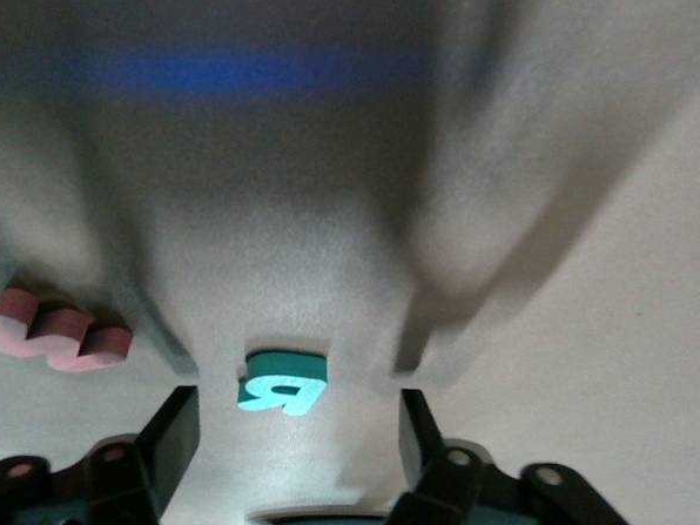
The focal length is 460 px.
Fingertips: closer than 2 centimetres to the teal letter? No.
